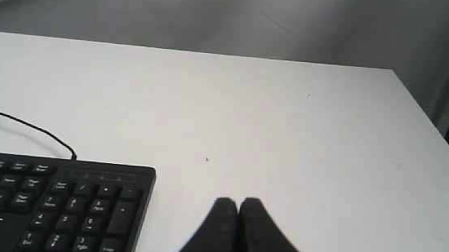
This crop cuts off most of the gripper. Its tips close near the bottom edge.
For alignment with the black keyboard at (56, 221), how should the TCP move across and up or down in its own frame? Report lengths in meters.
0.138 m to the left, 0.101 m down.
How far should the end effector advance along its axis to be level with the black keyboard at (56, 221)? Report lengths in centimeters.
17.6 cm.
